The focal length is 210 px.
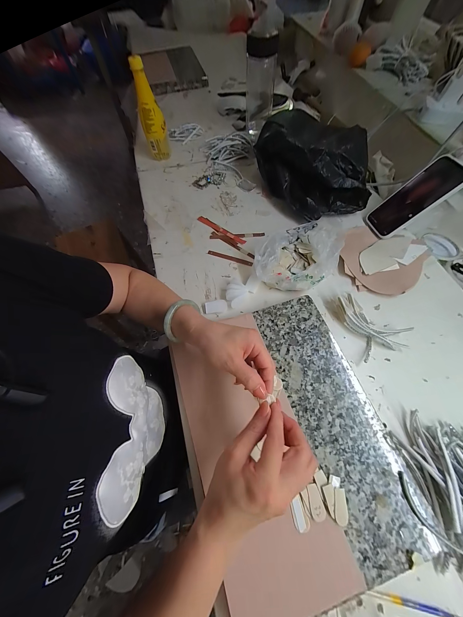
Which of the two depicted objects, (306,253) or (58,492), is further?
(306,253)

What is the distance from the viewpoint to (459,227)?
0.511 m

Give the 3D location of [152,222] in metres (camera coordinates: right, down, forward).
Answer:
(-0.207, -0.225, 0.555)

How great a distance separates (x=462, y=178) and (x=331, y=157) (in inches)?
9.87

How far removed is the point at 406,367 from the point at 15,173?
8.345ft

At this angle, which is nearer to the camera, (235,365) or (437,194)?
(235,365)

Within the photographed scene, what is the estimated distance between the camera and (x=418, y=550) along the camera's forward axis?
26.1 centimetres

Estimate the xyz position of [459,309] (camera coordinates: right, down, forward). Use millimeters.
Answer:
(452, 2, 421)

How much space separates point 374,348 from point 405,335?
0.067 meters

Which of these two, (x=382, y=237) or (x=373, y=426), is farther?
(x=382, y=237)

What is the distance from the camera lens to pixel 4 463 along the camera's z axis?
0.499 feet

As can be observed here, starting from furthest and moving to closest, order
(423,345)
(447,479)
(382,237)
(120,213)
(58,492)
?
(120,213) > (382,237) > (423,345) > (447,479) > (58,492)

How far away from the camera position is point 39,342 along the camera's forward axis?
0.668 feet

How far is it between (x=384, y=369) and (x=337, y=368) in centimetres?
9.7

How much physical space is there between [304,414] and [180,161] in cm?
74.2

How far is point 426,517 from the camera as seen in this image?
0.272 metres

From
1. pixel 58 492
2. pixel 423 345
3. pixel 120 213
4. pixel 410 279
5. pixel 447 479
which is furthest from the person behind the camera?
pixel 120 213

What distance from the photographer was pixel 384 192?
588 millimetres

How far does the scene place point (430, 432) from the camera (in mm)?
331

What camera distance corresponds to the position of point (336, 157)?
49.9cm

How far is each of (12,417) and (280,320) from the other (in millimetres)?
352

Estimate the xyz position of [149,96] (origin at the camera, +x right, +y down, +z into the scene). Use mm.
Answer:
(-205, -528, 529)

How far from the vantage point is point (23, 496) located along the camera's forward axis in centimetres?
14.4
